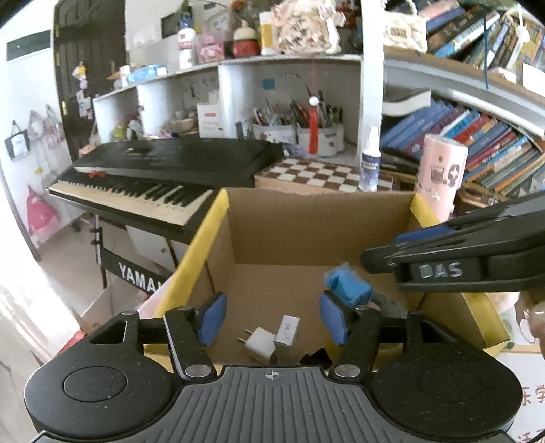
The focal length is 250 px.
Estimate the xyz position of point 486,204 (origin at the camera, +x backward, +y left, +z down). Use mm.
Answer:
(-382, -434, -62)

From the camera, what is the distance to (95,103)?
33.91 inches

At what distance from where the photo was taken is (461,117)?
42.8cm

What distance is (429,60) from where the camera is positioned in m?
0.350

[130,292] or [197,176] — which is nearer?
[197,176]

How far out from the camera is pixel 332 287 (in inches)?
9.29

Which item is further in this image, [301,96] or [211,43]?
[301,96]

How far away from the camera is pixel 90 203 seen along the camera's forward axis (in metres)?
0.576

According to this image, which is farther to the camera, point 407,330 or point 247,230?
point 247,230

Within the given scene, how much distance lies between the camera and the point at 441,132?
0.472m

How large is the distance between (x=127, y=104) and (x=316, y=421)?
4.614ft

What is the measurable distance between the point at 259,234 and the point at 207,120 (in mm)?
595

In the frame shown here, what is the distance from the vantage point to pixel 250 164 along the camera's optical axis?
55.4cm

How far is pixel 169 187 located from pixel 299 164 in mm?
304

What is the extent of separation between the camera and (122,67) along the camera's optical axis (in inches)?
28.93

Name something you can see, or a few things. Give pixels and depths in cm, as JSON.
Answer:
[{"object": "open cardboard box", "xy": [307, 231], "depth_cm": 31.3}, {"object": "white plug adapter", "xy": [261, 344], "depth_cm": 22.2}, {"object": "black keyboard", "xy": [153, 177], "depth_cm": 61.1}, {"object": "small white box", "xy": [287, 329], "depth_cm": 19.8}]

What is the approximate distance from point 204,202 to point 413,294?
395 millimetres

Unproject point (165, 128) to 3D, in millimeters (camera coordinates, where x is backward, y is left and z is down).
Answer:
(-883, 432, -421)
